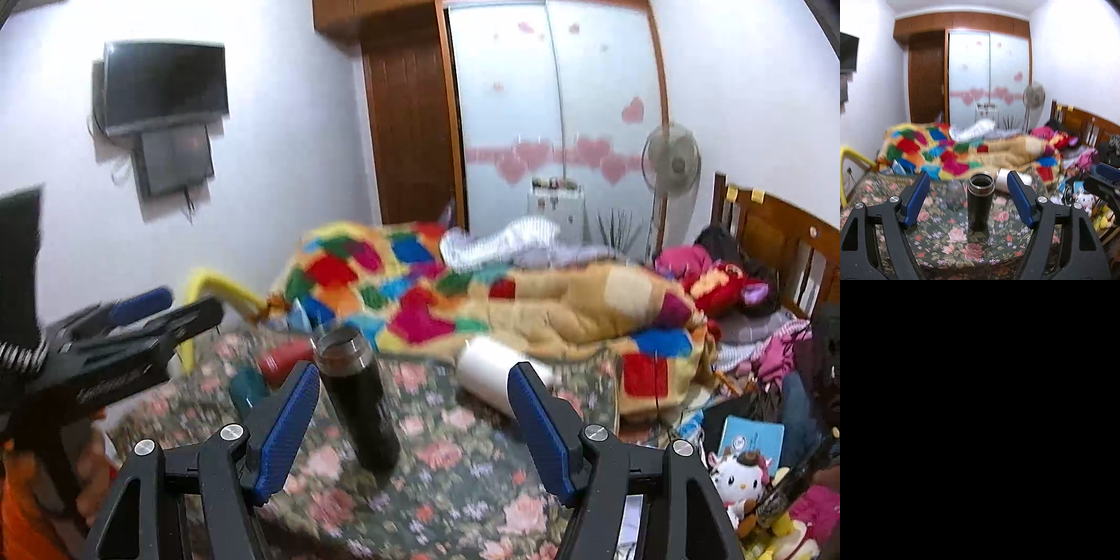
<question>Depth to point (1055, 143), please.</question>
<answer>Approximately 1.082 meters.</answer>
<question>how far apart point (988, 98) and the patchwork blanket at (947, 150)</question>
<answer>It's about 1.630 meters.</answer>
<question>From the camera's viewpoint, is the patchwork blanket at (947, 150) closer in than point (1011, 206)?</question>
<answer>No.</answer>
